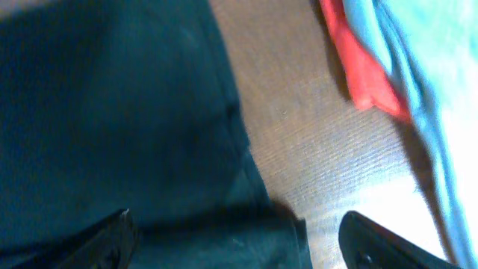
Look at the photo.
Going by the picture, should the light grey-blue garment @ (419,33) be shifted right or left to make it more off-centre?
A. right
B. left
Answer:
A
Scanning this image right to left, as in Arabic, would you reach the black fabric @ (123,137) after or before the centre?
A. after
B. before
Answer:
A
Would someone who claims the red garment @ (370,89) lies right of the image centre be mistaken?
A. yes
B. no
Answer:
B
